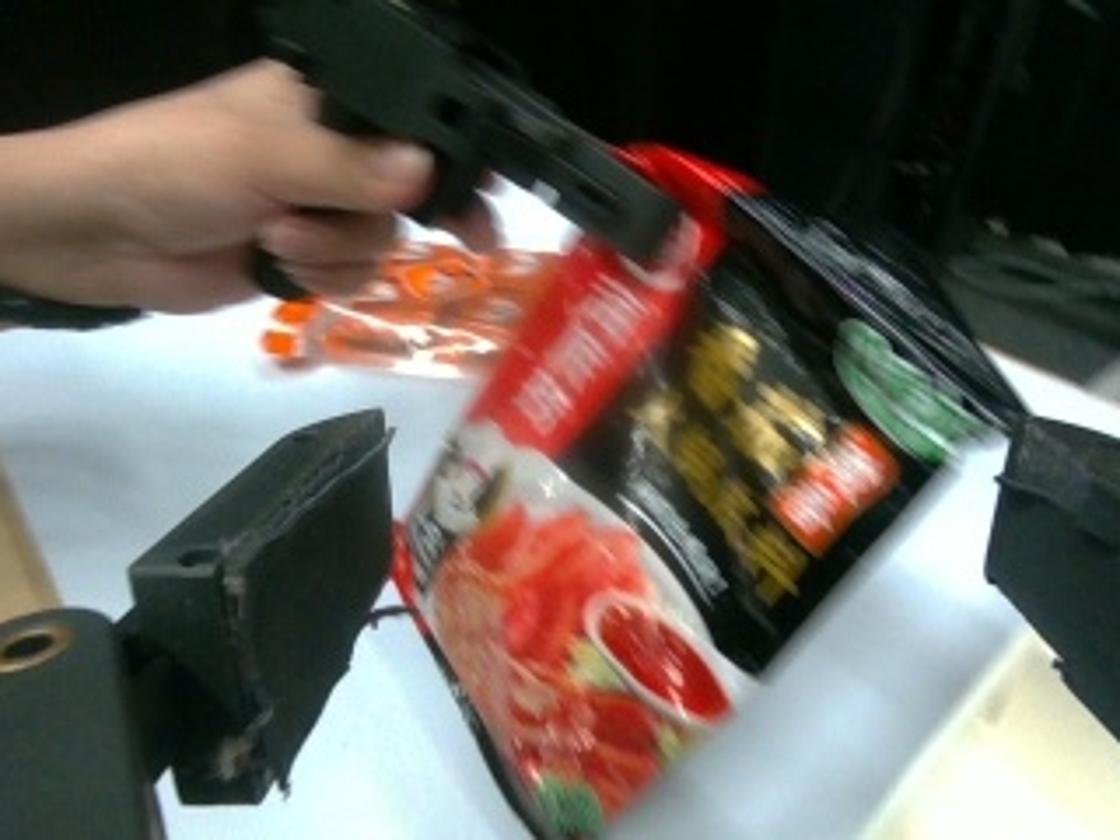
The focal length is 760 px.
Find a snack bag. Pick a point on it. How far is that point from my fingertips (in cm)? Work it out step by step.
Where the fingertips would meet: at (674, 463), depth ≈ 11.2 cm
Snack bag: at (736, 393), depth ≈ 21.5 cm
Forward = object depth - fingertip depth = 21.5 - 11.2 = 10.3 cm
Right of the fingertips ≈ 2.6 cm
Down from the fingertips ≈ -1.4 cm
Distance = √(forward² + right² + down²) = √(10.3² + 2.6² + (-1.4)²) = 10.7 cm
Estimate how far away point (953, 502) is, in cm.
38.2
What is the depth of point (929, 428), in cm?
18.2
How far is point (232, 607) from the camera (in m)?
0.064
